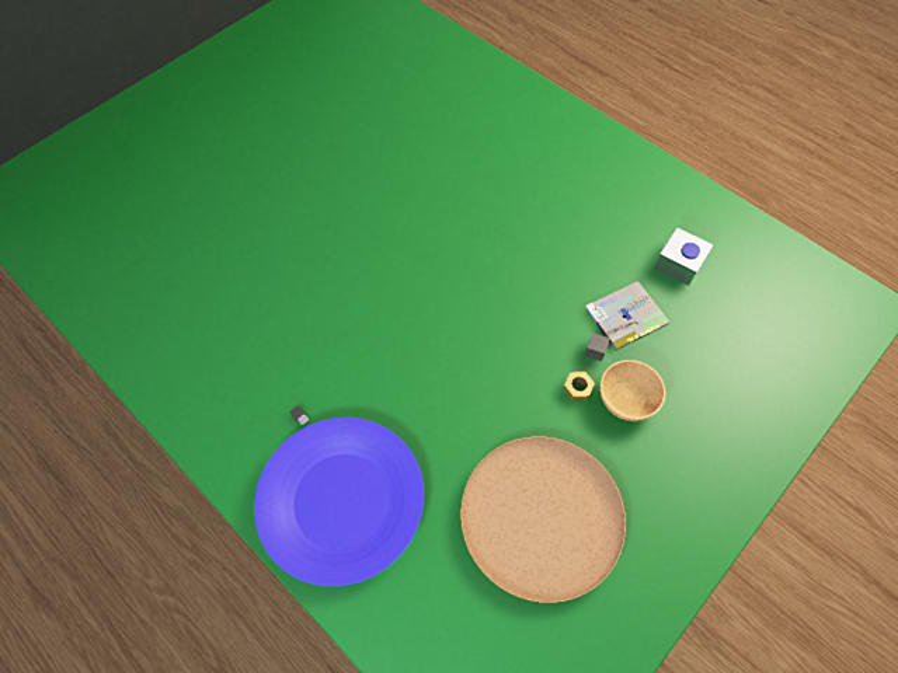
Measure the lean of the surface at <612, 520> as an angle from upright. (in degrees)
65°

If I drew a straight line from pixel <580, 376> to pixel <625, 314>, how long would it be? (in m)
0.14 m

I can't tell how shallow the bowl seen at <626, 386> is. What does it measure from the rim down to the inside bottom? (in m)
0.03 m

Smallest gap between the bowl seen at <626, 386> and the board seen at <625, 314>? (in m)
0.04 m

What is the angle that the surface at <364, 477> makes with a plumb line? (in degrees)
90°

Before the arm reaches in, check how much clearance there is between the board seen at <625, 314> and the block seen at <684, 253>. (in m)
0.04 m

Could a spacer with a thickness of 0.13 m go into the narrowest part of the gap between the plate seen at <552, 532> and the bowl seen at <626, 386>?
no

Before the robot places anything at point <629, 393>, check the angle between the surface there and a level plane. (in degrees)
0°

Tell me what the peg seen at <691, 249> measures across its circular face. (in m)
0.03 m

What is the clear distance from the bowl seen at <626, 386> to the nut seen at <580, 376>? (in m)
0.01 m

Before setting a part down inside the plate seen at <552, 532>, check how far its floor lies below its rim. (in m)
0.02 m

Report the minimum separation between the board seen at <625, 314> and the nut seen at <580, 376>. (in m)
0.07 m

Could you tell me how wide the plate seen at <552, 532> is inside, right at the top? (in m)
0.22 m

